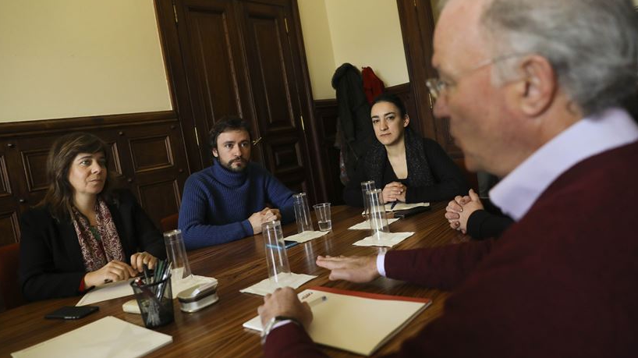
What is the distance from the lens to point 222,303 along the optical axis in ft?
3.65

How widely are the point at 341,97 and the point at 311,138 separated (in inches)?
21.3

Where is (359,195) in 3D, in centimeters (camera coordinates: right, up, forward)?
(22, -9, 236)

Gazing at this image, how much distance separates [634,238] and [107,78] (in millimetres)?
3338

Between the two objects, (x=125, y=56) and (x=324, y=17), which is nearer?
(x=125, y=56)

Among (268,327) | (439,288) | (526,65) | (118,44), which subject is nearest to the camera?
(526,65)

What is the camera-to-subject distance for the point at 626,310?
49cm

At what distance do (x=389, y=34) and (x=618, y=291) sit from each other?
433cm

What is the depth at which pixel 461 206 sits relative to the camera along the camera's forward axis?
141cm

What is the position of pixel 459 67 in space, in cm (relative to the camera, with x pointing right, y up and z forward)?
(23, 18, 71)

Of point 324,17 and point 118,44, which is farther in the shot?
point 324,17

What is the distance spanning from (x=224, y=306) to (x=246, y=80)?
3.19 m

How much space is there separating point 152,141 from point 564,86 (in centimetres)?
317

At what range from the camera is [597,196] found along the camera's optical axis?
512 millimetres

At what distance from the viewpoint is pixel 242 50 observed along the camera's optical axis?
3992 mm

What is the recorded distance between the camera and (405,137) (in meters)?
2.63

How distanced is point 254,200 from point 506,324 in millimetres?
2183

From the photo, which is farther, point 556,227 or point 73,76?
point 73,76

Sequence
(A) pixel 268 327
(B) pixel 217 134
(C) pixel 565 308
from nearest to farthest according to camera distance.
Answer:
(C) pixel 565 308 < (A) pixel 268 327 < (B) pixel 217 134

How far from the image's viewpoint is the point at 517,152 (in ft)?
2.28

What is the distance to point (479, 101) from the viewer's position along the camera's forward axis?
70 cm

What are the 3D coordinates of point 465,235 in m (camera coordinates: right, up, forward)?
(0.46, -0.18, 1.35)

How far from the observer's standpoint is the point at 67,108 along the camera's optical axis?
291 centimetres
